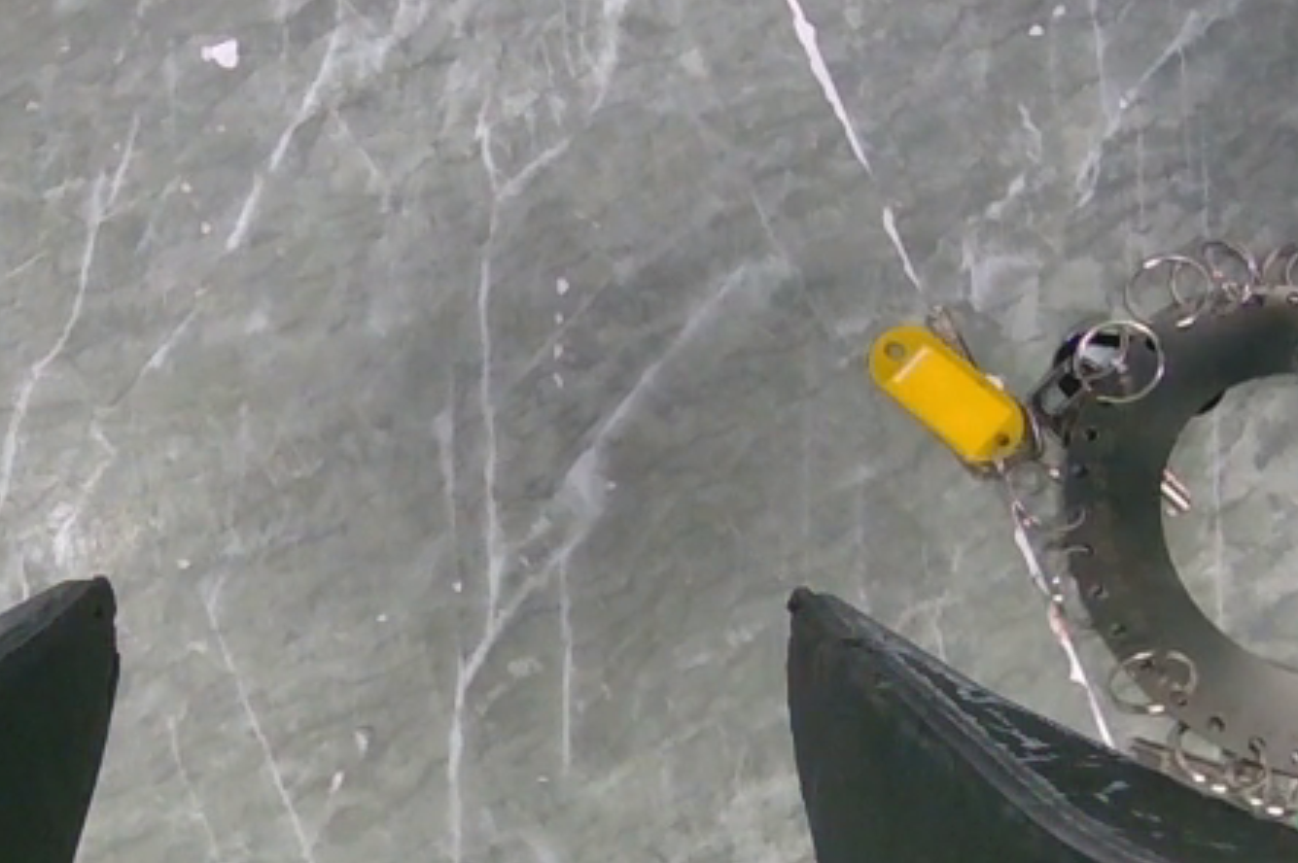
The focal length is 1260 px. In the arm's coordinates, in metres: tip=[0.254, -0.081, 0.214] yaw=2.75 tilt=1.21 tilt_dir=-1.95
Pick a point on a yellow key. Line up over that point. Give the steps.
Yellow key: at (926, 374)
Spot straight below the gripper: (493, 761)
Offset right in the image ≈ 0.123 m
Offset up in the image ≈ 0.108 m
Image right, in the arm's axes = (cos(yaw), sin(yaw)) = (cos(2.75), sin(2.75)) = (-0.924, 0.382)
Image up, in the arm's axes = (-sin(yaw), cos(yaw)) = (-0.382, -0.924)
Move = offset right × image right + offset up × image up = 0.123 × (-0.924, 0.382) + 0.108 × (-0.382, -0.924) = (-0.155, -0.053) m
New position = tip + move = (0.254, -0.081) + (-0.155, -0.053) = (0.099, -0.134) m
Distance to move = √((-0.155)² + (-0.053)²) = 0.164 m
Lined up before the move (within 0.02 m)? 0.164 ≥ 0.02, so no
